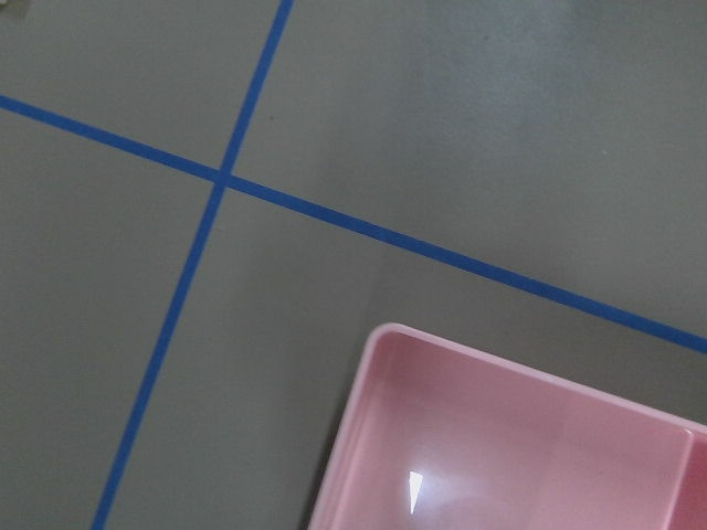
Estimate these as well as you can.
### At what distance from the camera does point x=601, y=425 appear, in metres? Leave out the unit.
0.364

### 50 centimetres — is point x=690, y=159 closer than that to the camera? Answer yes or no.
Yes.

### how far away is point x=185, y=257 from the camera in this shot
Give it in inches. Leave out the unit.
15.8

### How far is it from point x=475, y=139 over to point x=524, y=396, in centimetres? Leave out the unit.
19.3

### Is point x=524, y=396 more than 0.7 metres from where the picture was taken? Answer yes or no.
No.

